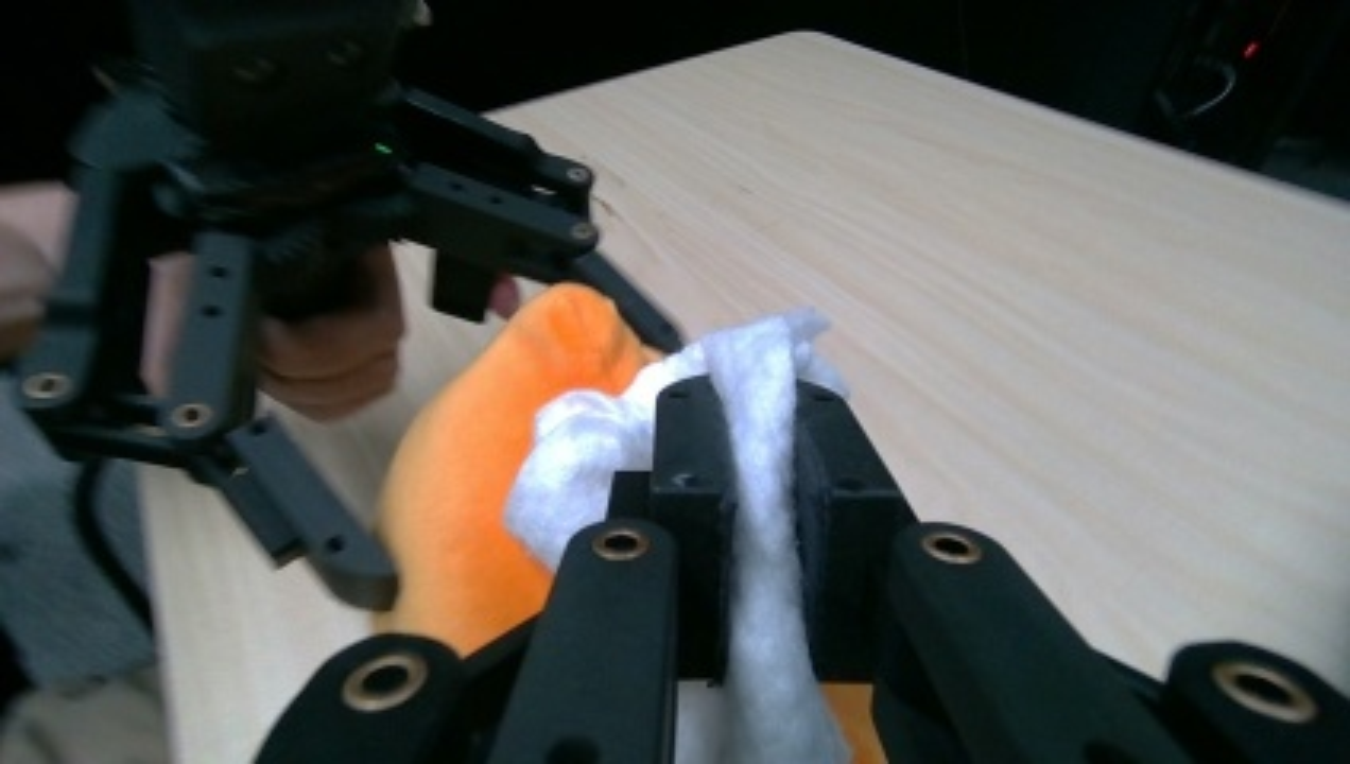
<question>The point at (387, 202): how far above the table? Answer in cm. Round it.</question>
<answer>13</answer>
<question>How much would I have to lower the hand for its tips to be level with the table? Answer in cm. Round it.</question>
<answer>13</answer>
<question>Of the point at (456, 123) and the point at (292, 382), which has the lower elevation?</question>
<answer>point at (292, 382)</answer>
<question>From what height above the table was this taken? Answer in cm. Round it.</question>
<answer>21</answer>
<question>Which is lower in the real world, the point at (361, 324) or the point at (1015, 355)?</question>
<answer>point at (1015, 355)</answer>
